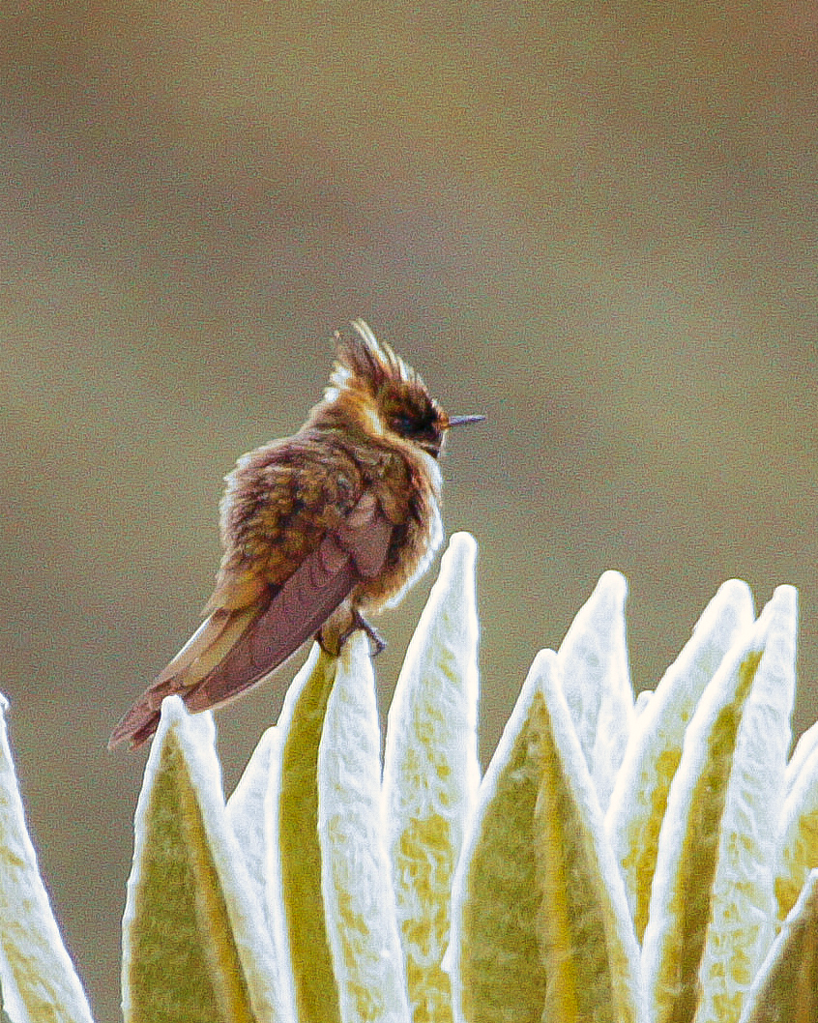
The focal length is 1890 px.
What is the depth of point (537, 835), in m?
0.301
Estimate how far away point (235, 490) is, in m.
0.428
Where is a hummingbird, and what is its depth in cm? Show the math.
Location: (314, 531)
Edges: (136, 745), (422, 381)
Span in pixels = sqrt((422 - 136)^2 + (745 - 381)^2) = 463 px
Actual span ≈ 10.2 cm
Distance from the camera = focal length * actual span / span in pixels = 1890 * 10.2 / 463 = 41.6 cm
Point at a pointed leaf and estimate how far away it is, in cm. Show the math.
Location: (667, 745)
Edges: (636, 935), (734, 579)
Span in pixels = sqrt((734 - 636)^2 + (935 - 579)^2) = 369 px
Actual span ≈ 7.1 cm
Distance from the camera = focal length * actual span / span in pixels = 1890 * 7.1 / 369 = 36.4 cm
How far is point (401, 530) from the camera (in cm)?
42.7
